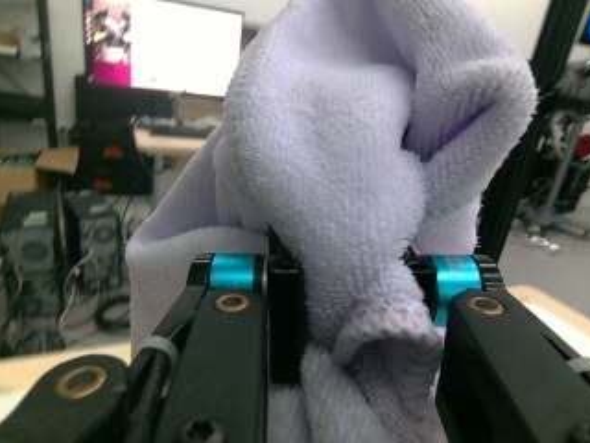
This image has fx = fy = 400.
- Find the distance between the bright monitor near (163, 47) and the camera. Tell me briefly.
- Estimated at 170 centimetres.
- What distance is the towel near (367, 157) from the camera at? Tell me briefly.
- Approximately 8 centimetres.
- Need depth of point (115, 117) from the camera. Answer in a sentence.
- I'd say 250 centimetres.
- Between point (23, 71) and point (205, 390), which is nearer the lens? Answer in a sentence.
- Point (205, 390) is nearer the lens.
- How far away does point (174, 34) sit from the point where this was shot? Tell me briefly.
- Somewhere near 169 centimetres.
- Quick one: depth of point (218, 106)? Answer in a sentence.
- It's roughly 193 centimetres from the lens.
